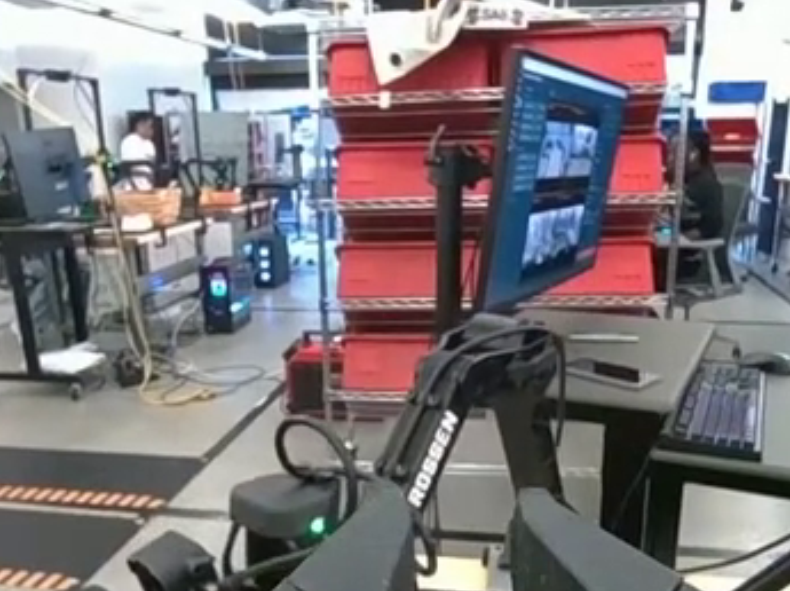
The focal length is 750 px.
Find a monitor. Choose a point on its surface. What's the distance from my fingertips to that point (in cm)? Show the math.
Where the fingertips would meet: pixel (475, 519), depth ≈ 11.0 cm
Monitor: pixel (562, 127), depth ≈ 131.9 cm
Forward = object depth - fingertip depth = 131.9 - 11.0 = 120.9 cm
Right of the fingertips ≈ 26.7 cm
Down from the fingertips ≈ -48.7 cm
Straight-line distance = √(forward² + right² + down²) = √(120.9² + 26.7² + (-48.7)²) = 133.0 cm
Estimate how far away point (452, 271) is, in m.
1.341
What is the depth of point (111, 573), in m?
2.404
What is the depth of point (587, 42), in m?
2.279
